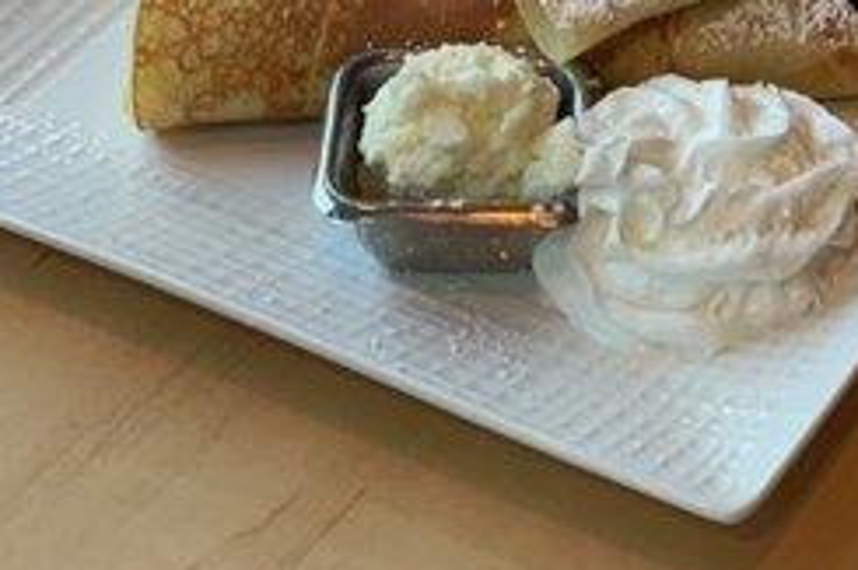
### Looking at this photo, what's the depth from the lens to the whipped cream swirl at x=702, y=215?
roughly 796 millimetres

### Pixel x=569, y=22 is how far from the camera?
roughly 842 millimetres

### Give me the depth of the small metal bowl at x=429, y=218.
roughly 795 millimetres

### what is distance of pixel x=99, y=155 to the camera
roughly 854 millimetres

